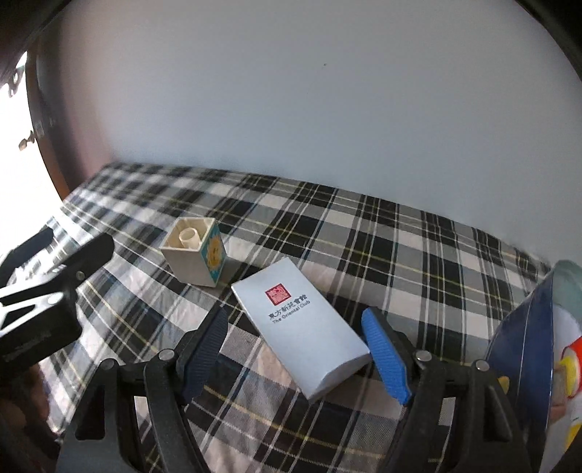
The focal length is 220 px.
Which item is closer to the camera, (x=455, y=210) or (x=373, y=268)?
(x=373, y=268)

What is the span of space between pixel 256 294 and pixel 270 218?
0.325 ft

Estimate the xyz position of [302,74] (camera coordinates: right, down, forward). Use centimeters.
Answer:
(0.8, -17.0, 16.7)

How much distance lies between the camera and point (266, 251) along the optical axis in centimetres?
17.5

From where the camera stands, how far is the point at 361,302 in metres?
0.143

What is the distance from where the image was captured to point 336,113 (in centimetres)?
18.5

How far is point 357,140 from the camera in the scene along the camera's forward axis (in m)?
0.196

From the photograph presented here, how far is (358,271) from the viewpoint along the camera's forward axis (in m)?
0.160

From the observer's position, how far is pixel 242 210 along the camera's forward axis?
0.211m

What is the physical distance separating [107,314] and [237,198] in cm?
17.2

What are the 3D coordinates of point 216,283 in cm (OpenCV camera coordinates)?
(-5.3, 2.3, 14.8)

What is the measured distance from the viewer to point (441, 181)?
0.609 feet

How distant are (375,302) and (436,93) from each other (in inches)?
7.40

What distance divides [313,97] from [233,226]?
148mm

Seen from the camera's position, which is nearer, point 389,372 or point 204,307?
point 389,372

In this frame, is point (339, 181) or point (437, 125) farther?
point (339, 181)

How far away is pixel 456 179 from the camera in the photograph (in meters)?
0.175

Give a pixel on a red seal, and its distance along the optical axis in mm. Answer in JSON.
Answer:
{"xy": [278, 294], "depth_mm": 119}
